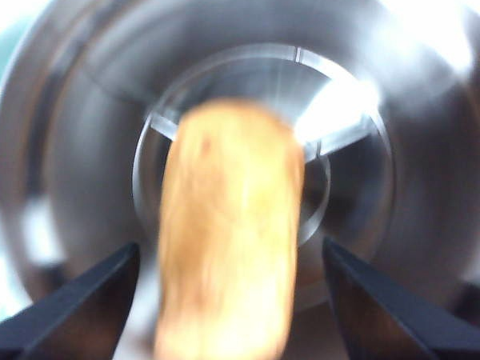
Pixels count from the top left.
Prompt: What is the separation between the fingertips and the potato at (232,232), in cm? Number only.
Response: 2.1

